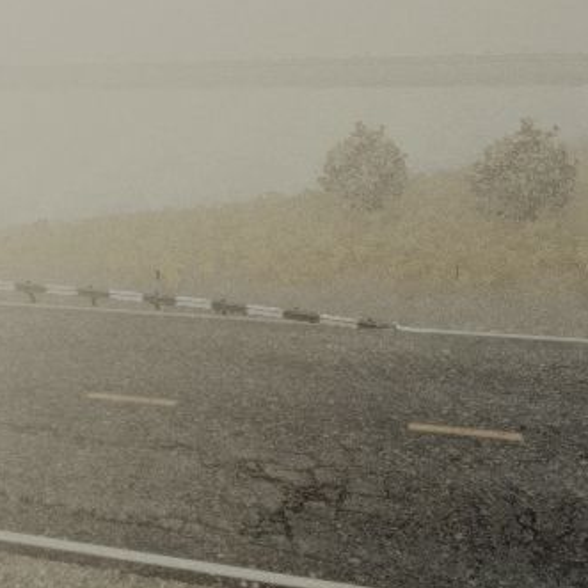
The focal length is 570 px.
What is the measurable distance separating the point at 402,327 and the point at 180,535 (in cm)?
782

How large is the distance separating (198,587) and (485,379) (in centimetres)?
780

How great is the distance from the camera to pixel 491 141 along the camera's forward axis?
28965 millimetres

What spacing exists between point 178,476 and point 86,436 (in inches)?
96.8

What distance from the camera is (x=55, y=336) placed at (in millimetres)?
15246

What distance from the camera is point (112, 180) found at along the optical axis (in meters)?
26.9

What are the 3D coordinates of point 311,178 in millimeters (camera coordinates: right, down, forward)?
(721, -5290, 25870)

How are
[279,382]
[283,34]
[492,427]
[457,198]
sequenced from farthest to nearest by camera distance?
[283,34], [457,198], [279,382], [492,427]

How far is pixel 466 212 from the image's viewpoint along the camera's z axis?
840 inches

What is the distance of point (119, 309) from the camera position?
16.4 meters

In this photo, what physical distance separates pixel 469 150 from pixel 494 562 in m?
22.0

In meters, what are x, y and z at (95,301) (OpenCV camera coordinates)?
(-5.98, 0.19, 16.54)

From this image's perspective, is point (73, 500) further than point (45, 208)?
No

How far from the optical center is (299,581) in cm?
966

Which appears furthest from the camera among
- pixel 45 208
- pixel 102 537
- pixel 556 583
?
pixel 45 208

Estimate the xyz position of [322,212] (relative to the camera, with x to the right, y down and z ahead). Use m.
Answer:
(1.01, -3.14, 21.72)

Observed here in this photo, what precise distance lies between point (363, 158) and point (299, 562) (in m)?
15.3

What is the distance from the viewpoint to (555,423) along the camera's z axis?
12404 millimetres

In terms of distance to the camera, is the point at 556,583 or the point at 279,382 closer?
the point at 556,583
